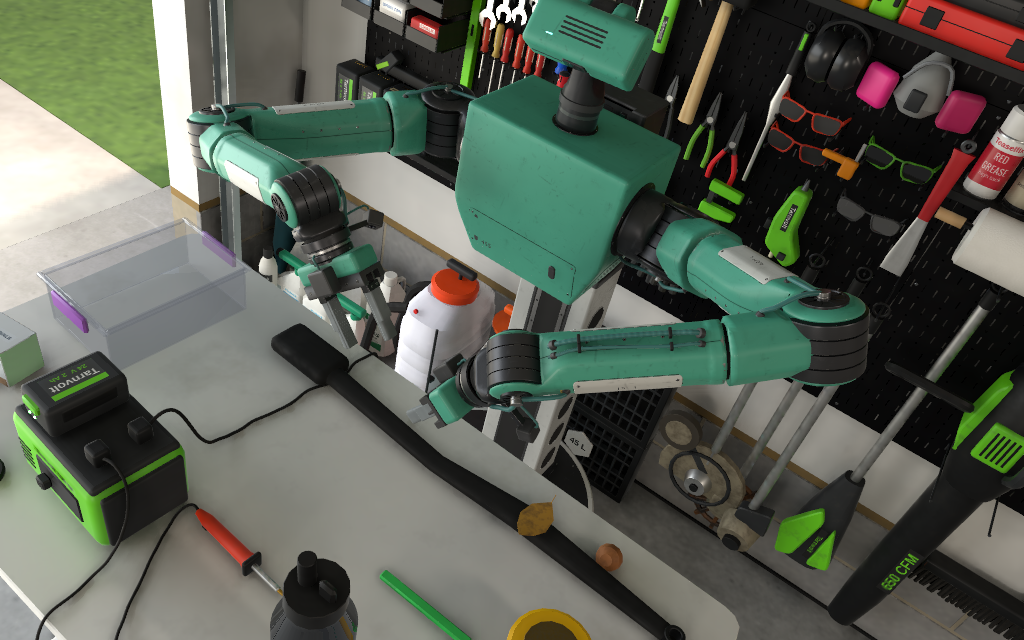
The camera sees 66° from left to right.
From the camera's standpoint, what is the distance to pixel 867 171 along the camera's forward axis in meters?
1.68

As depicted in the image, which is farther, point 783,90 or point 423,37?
point 423,37

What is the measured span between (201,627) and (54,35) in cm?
400.2

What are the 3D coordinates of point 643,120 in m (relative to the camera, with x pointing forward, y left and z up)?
(1.410, -0.233, 0.354)

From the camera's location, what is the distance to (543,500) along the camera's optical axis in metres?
1.22

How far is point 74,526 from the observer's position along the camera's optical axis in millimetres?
1042

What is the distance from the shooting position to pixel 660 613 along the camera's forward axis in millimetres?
1112

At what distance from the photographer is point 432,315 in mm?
2225

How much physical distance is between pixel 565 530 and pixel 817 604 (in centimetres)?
148.8

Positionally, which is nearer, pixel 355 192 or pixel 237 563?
pixel 237 563

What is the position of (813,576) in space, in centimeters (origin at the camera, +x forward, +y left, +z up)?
(229.2, -86.9, -73.9)

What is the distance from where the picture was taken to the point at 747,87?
1.75m

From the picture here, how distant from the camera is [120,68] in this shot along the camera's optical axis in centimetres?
387.1

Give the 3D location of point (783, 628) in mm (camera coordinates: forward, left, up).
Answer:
(2239, -764, -868)

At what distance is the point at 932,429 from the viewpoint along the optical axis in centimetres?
185.7

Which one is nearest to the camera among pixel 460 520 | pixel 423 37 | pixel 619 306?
pixel 460 520

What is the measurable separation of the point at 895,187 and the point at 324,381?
1.23 metres

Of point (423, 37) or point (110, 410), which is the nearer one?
point (110, 410)

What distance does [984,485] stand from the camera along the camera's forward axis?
5.546 ft

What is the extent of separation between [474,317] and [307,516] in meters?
1.21

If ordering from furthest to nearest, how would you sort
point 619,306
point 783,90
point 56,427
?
1. point 619,306
2. point 783,90
3. point 56,427

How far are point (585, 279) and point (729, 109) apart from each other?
68.6cm

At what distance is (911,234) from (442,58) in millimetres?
1287
